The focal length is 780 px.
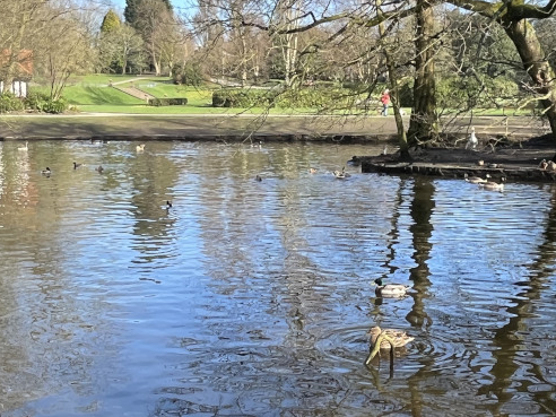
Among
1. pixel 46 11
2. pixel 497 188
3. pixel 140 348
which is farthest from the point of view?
pixel 46 11

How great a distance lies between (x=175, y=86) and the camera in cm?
7394

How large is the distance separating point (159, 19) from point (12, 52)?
4244 centimetres

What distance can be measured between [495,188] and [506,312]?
33.9 feet

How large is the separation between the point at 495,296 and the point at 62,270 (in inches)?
211

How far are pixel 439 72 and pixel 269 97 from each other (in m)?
5.36

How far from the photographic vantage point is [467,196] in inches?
681

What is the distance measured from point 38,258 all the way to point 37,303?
2381 millimetres

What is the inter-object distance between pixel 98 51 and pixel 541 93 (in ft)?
213

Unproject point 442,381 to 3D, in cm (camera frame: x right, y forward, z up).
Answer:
(129, 633, -136)

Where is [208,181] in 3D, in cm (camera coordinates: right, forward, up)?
(-184, 2049, 72)

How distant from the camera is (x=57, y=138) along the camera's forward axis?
36.2 meters

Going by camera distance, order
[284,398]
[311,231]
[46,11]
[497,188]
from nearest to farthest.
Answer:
[284,398] → [311,231] → [497,188] → [46,11]

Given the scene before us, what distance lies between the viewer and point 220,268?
1041 centimetres

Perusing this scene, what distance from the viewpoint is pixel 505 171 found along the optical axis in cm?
2003

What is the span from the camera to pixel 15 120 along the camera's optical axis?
140 ft

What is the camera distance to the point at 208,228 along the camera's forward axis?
44.0 feet

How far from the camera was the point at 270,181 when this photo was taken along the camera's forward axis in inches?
808

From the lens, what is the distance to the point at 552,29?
23.6 m

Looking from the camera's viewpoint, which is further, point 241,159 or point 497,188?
point 241,159

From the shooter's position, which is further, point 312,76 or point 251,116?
point 251,116

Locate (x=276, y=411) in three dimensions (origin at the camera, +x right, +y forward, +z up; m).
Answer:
(-0.02, 5.73, -1.47)

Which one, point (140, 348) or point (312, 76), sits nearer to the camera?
point (140, 348)
